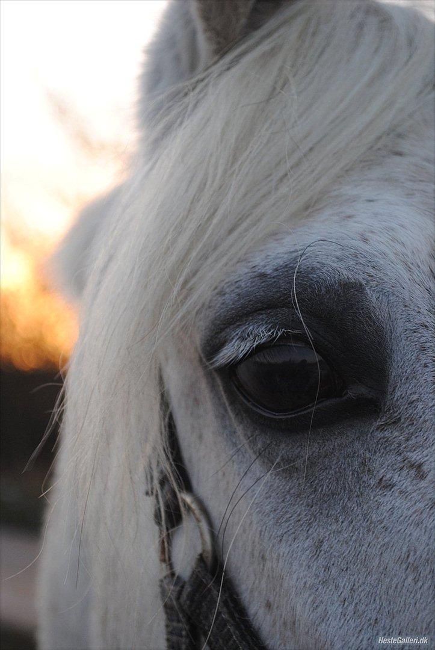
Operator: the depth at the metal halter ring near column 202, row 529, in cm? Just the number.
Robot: 31.3
